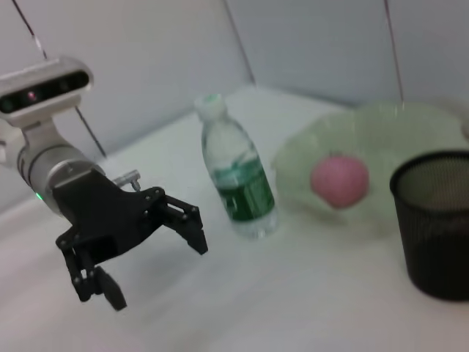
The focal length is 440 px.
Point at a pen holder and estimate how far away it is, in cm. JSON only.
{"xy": [436, 220], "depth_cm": 33.0}
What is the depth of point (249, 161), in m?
0.479
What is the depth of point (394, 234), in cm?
46.0
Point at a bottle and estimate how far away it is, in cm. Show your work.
Pixel: (238, 177)
Edge pixels: (209, 176), (258, 156)
Size in pixels = sqrt((258 - 209)^2 + (176 - 156)^2) = 53 px
Physical size ≈ 5.9 cm
Depth = focal length * physical size / size in pixels = 440 * 5.9 / 53 = 49.0 cm
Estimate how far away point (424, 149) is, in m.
0.536
